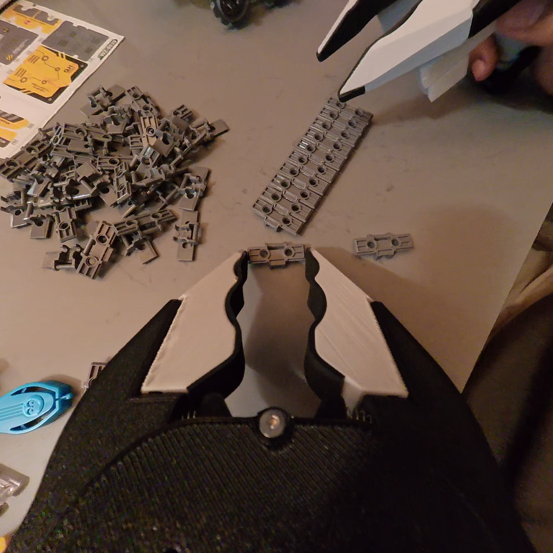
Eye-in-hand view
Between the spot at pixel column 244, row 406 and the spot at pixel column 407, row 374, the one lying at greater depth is the spot at pixel column 244, row 406.
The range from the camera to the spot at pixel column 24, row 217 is 16.5 cm.
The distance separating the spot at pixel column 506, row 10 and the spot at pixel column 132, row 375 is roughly 21.8 cm.
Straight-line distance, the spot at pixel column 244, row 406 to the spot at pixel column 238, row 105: 22.8 cm.
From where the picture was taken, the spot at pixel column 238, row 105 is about 19.4 cm away.
